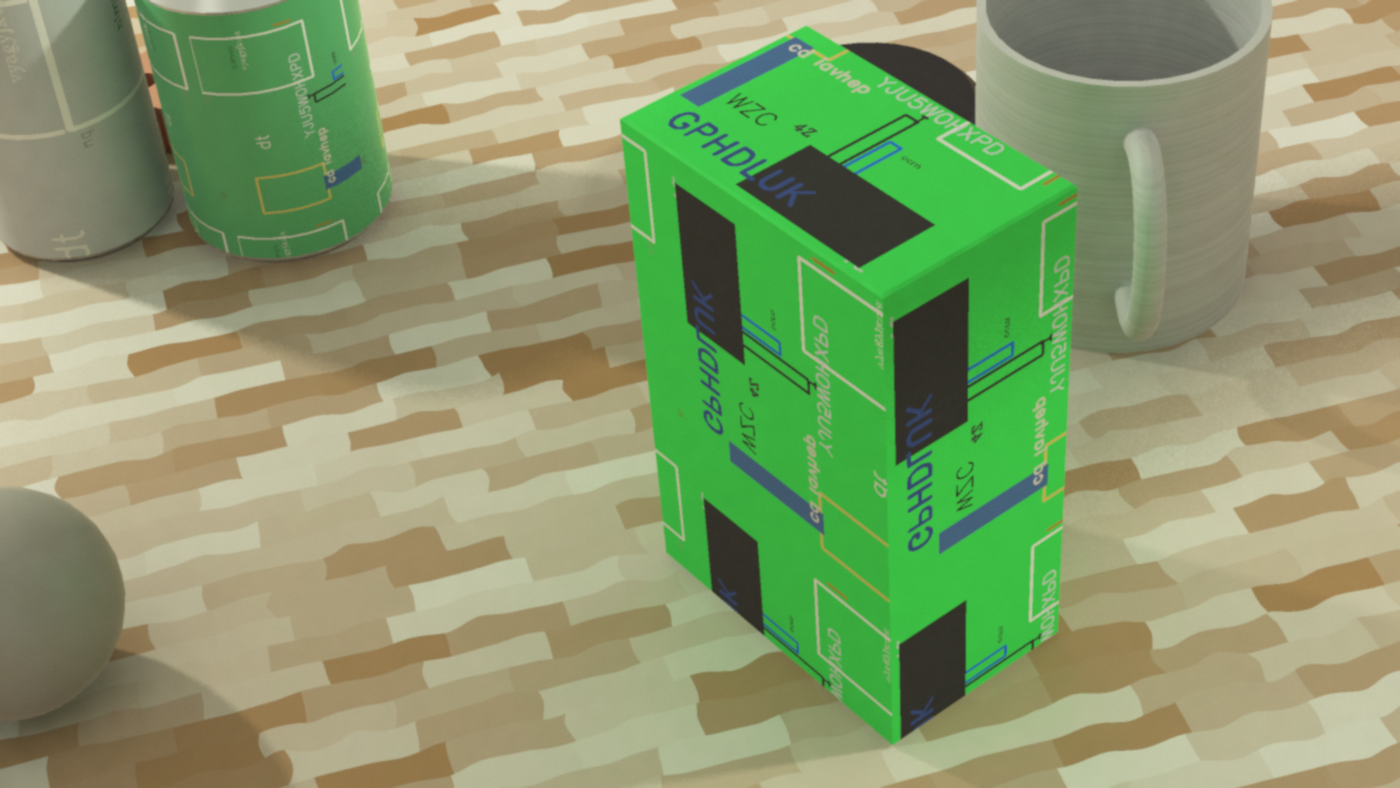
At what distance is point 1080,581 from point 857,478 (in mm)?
126

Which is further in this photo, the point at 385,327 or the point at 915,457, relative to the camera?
the point at 385,327

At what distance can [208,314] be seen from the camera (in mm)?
832

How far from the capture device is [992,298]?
0.588 m

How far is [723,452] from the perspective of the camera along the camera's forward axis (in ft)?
2.179

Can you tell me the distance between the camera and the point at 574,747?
0.672 metres

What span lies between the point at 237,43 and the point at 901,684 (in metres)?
0.315

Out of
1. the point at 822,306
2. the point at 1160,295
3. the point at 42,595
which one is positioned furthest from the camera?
the point at 1160,295

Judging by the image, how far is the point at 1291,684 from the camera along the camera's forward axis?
672 mm

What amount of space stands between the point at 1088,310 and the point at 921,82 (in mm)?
121

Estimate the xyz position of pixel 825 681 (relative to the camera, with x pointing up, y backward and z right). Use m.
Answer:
(-0.082, -0.679, 0.036)

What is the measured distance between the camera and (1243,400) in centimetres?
76.2

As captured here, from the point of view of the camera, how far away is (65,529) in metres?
0.669

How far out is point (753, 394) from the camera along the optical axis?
0.634m

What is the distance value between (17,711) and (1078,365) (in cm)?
34.7

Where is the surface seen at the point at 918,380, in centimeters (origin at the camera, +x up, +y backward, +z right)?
(0.3, -58.5, 5.3)

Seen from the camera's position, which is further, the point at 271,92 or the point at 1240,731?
the point at 271,92
